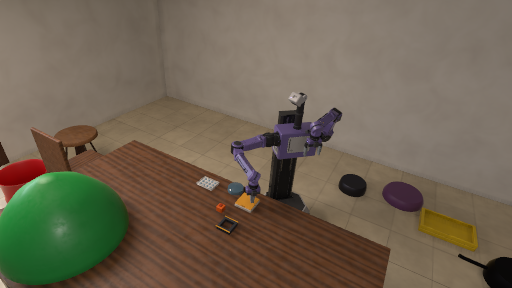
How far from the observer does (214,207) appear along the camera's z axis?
6.579ft

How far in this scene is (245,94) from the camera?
460.7 cm

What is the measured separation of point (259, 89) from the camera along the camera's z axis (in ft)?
14.558

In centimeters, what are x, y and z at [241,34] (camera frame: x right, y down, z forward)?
(-20.9, -157.5, 418.4)

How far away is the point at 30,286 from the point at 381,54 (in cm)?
368.6

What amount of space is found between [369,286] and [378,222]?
1.626 m

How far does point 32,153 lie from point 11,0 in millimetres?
1775

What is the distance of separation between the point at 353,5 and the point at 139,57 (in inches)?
130.31

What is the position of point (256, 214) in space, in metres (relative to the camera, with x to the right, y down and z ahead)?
(0.003, 0.478, 1.974)

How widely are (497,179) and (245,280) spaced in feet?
11.112

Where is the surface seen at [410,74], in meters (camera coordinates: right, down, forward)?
(1.772, -0.797, 3.338)

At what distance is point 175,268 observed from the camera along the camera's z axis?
1592mm

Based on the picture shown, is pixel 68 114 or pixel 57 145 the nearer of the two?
pixel 57 145

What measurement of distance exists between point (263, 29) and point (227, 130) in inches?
61.42

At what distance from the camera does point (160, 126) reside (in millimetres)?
4501

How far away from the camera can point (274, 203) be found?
6.810 ft

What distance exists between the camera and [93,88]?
4.181 meters

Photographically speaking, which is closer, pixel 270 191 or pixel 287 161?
pixel 287 161

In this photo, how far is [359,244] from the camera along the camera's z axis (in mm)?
1810

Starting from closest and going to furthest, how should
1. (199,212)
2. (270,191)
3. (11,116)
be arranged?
(199,212), (270,191), (11,116)

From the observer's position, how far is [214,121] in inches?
187.08

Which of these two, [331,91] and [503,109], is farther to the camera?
[331,91]

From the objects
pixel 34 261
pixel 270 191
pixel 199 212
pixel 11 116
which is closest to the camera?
pixel 34 261
